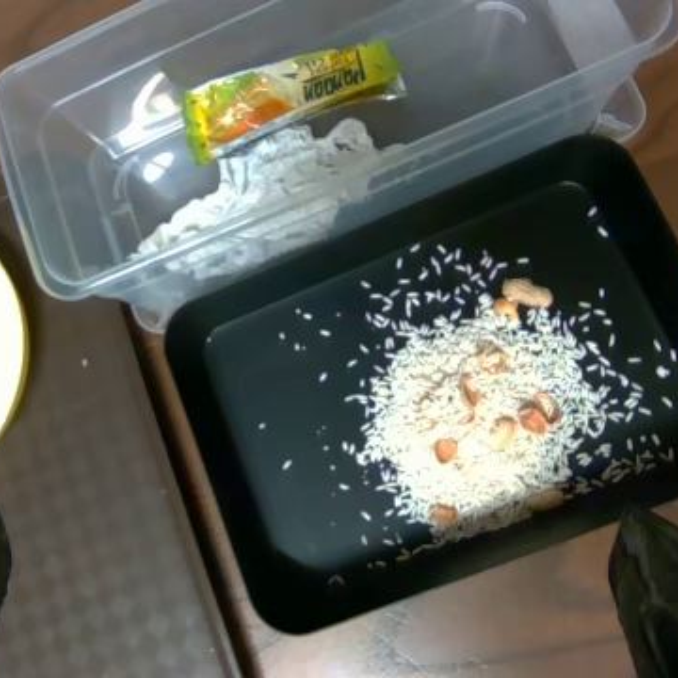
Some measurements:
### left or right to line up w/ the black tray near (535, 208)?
right

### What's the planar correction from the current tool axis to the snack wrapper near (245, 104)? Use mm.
left: 36 millimeters, up: 46 millimeters

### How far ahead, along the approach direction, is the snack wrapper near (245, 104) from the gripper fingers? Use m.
0.319 meters

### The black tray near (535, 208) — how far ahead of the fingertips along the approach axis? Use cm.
28.7 centimeters

